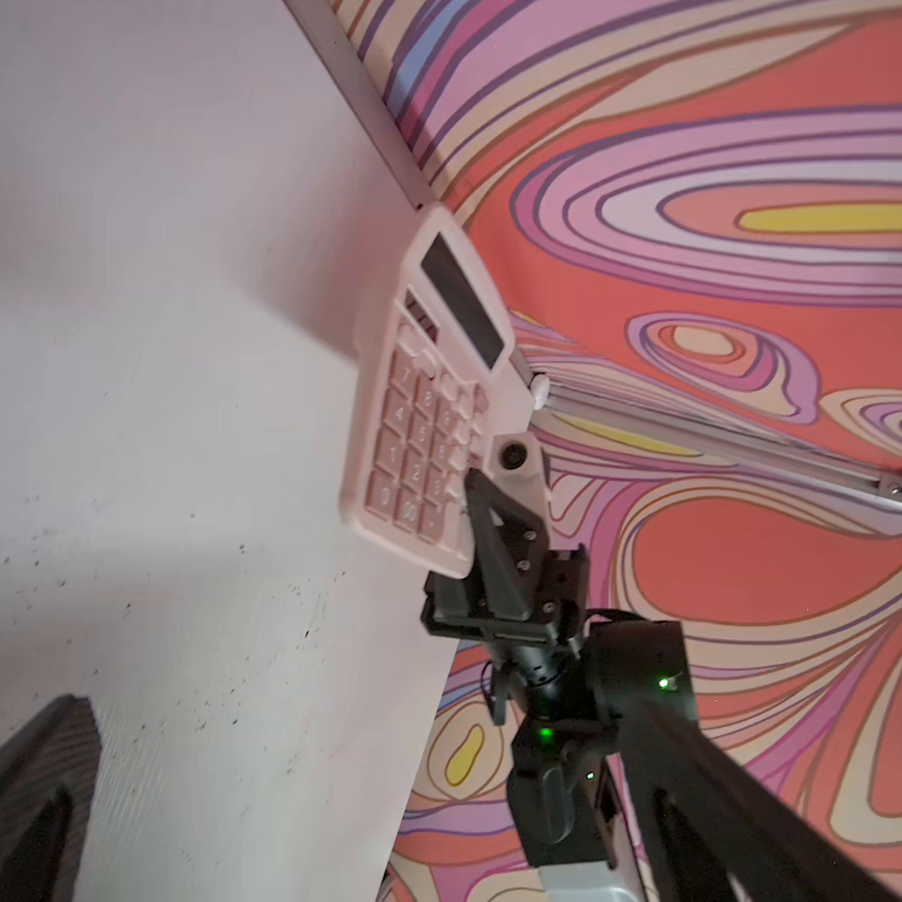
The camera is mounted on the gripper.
Prompt: Quick sanity check: is the calculator @ x=445, y=396 closer than 330 mm to the end effector tips? Yes or no?
Response: Yes.

